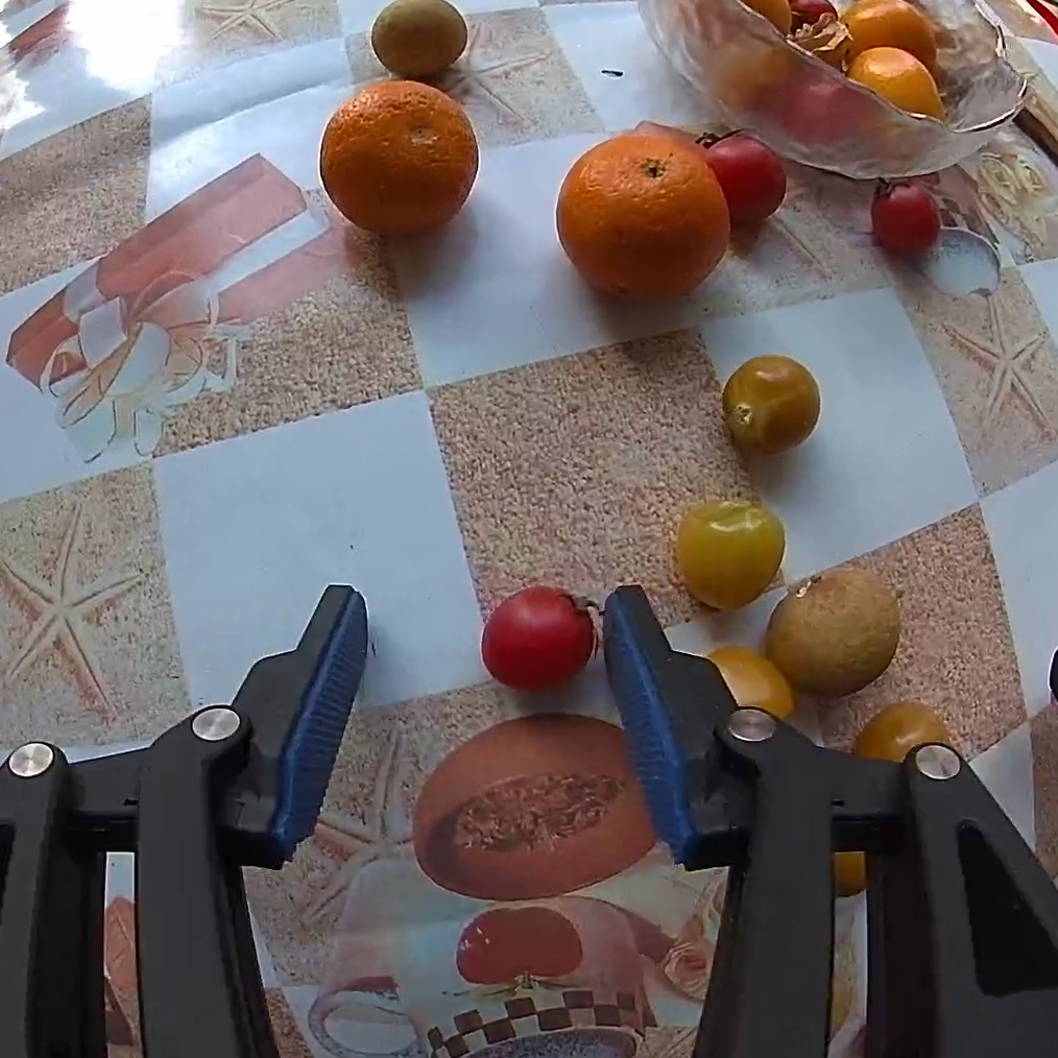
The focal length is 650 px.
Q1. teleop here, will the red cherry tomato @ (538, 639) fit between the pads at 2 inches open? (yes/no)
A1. Yes

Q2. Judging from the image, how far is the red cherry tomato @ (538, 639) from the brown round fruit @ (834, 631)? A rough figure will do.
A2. 2 inches

